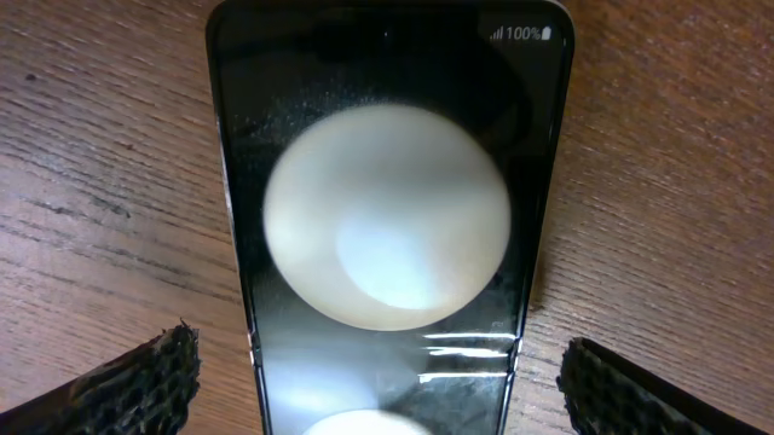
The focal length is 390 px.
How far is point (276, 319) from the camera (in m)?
0.106
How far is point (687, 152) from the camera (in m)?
0.092
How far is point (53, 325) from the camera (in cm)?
11.3
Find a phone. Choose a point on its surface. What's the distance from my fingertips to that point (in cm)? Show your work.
Where the fingertips would meet: pixel (383, 357), depth ≈ 9.5 cm
Phone: pixel (466, 59), depth ≈ 8.0 cm
Ahead = object depth − fingertip depth = 8.0 − 9.5 = -1.5 cm
Right of the fingertips ≈ 1.7 cm
Down from the fingertips ≈ -6.6 cm
Straight-line distance = √(ahead² + right² + down²) = √((-1.5)² + 1.7² + (-6.6)²) = 7.0 cm
